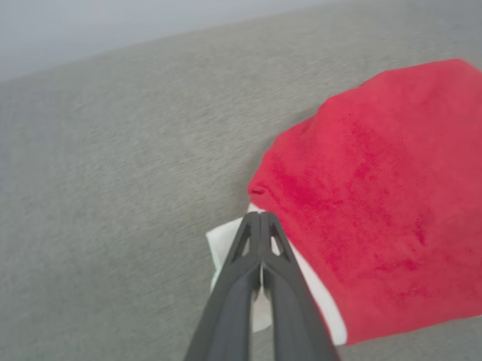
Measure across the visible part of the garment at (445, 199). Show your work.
Real size ≈ 21.1 cm
Endpoints: (416, 66), (471, 316)
Size in the image = √((471 − 416)² + (316 − 66)²) = 256 px
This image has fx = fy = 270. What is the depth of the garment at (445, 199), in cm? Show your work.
Depth = focal length × real size ÷ size in the image = 270 × 21.1 ÷ 256 = 22.3 cm
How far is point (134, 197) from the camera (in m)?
0.226
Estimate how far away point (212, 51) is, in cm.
29.7
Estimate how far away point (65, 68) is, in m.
0.283
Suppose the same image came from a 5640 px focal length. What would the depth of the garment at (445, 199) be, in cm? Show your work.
Depth = focal length × real size ÷ size in the image = 5640 × 21.1 ÷ 256 = 464.9 cm
